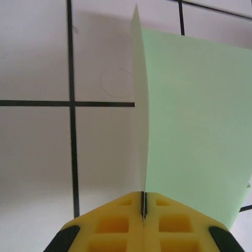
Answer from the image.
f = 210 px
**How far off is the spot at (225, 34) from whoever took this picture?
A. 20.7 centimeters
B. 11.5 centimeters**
A

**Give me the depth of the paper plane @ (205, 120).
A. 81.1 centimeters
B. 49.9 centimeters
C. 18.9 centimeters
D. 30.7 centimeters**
C

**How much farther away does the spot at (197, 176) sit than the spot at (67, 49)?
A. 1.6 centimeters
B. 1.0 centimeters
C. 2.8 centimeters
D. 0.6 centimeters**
C

